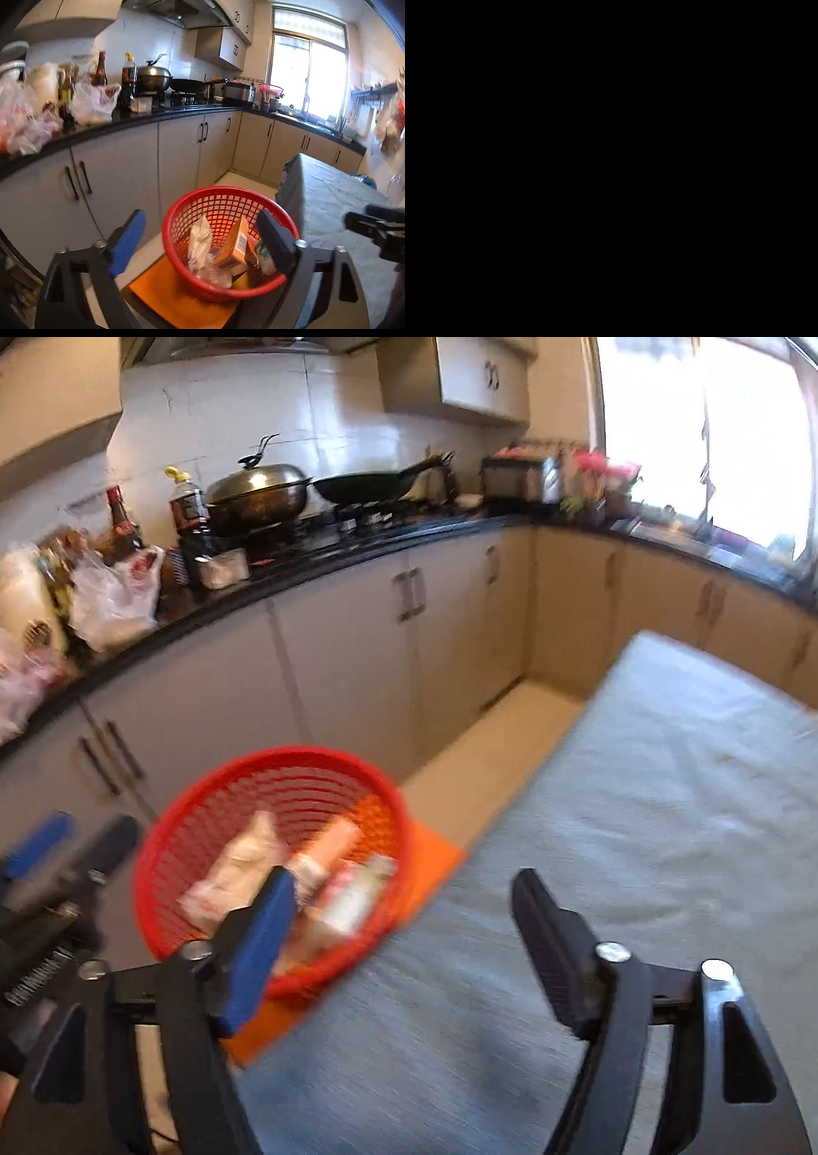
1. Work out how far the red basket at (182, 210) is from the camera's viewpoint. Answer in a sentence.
Its depth is about 247 mm.
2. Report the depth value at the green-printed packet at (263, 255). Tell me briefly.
Looks like 202 mm.
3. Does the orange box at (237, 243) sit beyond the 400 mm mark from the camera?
No.
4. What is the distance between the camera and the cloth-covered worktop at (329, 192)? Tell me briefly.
Somewhere near 323 mm.
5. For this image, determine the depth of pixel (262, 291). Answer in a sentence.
It's about 121 mm away.
